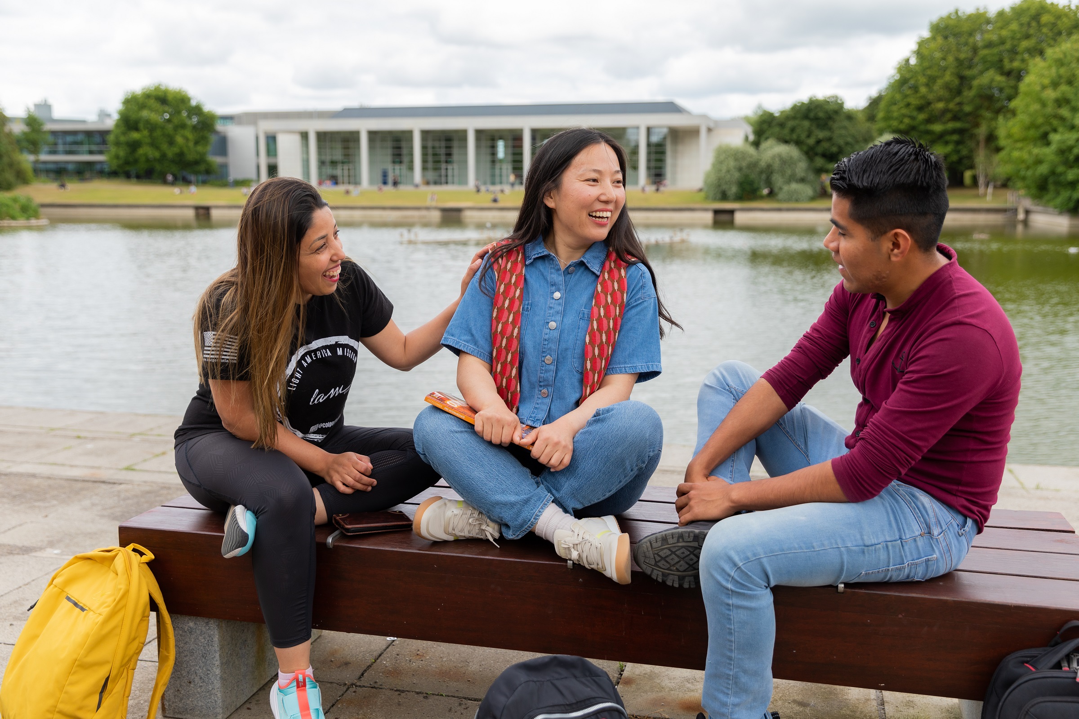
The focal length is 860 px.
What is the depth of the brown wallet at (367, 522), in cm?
250.4
